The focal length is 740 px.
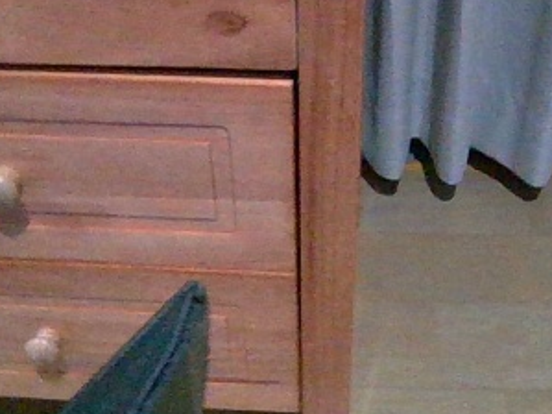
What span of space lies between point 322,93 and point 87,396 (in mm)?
365

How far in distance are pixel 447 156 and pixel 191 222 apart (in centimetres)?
57.3

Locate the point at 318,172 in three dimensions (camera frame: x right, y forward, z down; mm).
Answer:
(27, 465, -22)

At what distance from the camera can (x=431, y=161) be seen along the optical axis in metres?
1.09

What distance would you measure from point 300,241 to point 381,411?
12.02 inches

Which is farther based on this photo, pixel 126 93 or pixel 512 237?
pixel 512 237

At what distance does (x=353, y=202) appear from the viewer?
479mm

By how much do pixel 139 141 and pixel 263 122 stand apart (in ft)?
0.27

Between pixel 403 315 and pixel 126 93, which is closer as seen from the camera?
pixel 126 93

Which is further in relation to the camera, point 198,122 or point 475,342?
point 475,342

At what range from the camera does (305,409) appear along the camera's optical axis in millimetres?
614

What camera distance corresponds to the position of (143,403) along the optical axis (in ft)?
0.26

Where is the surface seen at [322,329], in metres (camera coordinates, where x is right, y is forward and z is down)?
(0.035, 0.550, 0.089)

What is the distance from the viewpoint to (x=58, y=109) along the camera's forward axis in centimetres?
46.2

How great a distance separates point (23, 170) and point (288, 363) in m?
0.24

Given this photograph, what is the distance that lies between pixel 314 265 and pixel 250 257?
1.77 inches

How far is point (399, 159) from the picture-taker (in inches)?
39.88

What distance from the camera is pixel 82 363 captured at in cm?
60.0

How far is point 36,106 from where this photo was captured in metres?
0.46

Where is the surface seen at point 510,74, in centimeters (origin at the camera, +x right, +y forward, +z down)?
(30.8, 93.7, -17.4)

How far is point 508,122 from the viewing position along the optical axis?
0.98m
